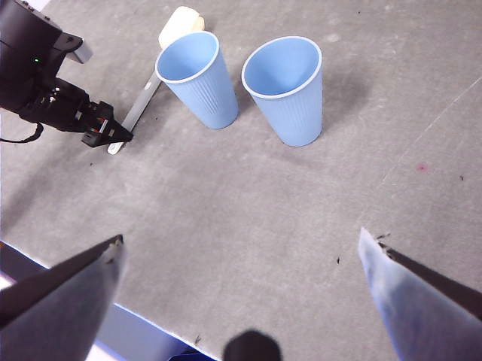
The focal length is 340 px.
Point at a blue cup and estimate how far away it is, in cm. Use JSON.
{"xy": [282, 73], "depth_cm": 39.1}
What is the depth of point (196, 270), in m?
0.382
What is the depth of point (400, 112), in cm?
39.3
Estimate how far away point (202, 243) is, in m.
0.396
